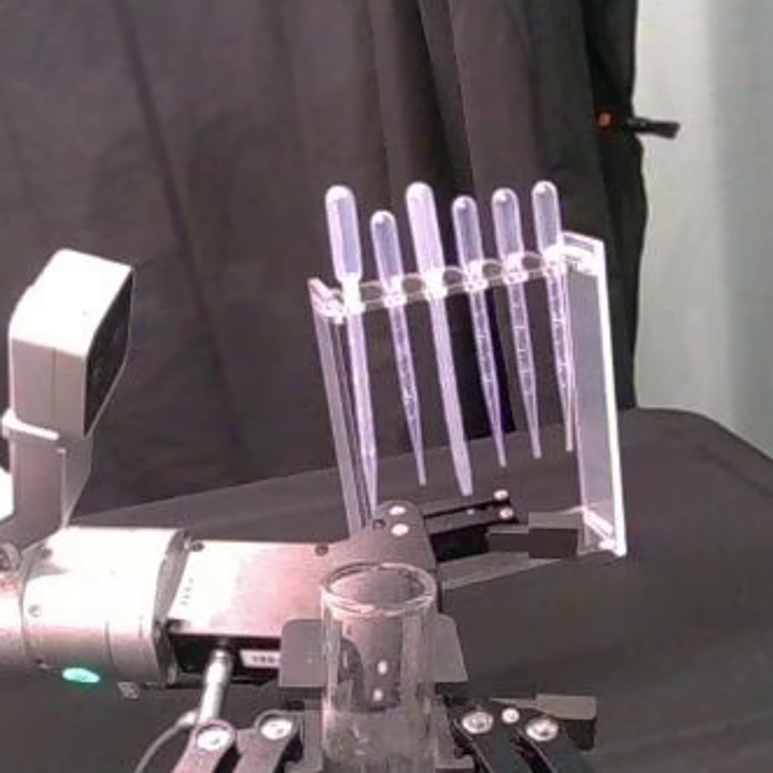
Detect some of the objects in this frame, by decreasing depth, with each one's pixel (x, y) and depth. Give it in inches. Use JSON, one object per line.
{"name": "plastic pipette", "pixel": [508, 229], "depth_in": 20.4}
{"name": "plastic pipette", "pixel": [545, 203], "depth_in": 20.3}
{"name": "plastic pipette", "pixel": [383, 224], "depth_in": 19.6}
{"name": "plastic pipette", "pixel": [343, 215], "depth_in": 19.0}

